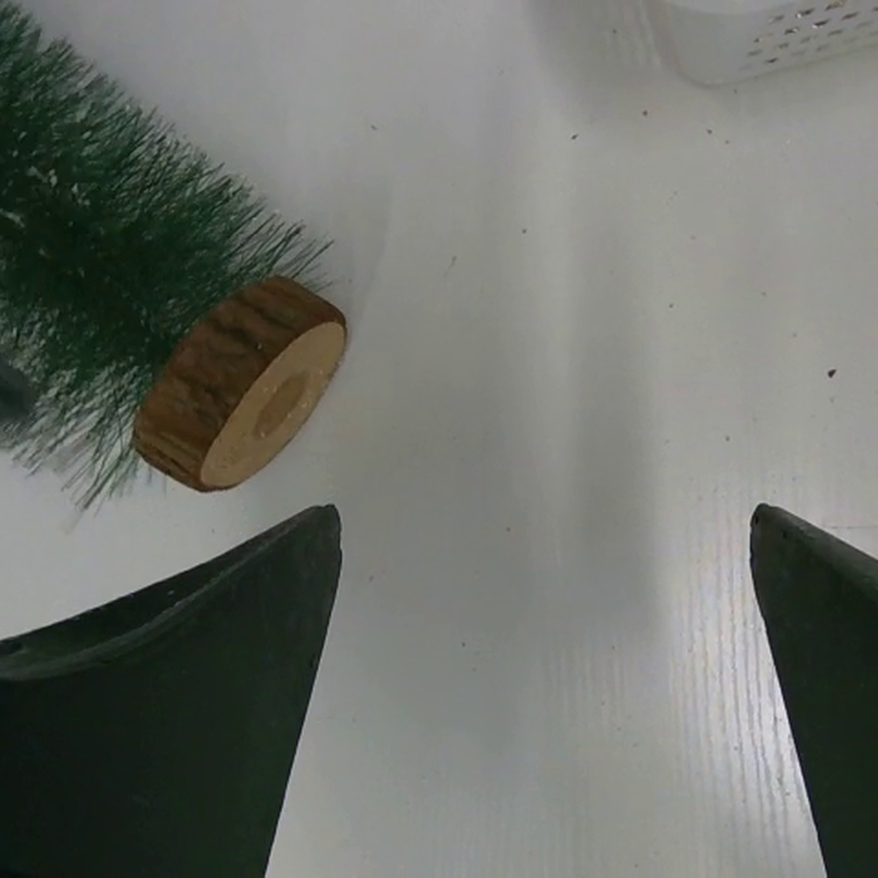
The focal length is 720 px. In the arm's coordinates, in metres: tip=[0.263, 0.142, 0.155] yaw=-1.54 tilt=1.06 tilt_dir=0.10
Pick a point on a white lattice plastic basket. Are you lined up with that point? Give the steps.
White lattice plastic basket: at (765, 46)
Where the gripper would land, going straight down: (594, 544)
Error right in the picture ≈ 0.072 m
Error up in the picture ≈ 0.186 m
Picture right, in the arm's axes = (cos(yaw), sin(yaw)) = (cos(-1.54), sin(-1.54)) = (0.031, -1.000)
Picture up, in the arm's axes = (-sin(yaw), cos(yaw)) = (1.000, 0.031)
Move = error right × picture right + error up × picture up = 0.072 × (0.031, -1.000) + 0.186 × (1.000, 0.031) = (0.188, -0.066) m
Target = tip + move = (0.263, 0.142) + (0.188, -0.066) = (0.451, 0.076) m
Distance to move = √(0.188² + (-0.066)²) = 0.199 m
Lined up (within 0.02 m)? 0.199 ≥ 0.02, so no
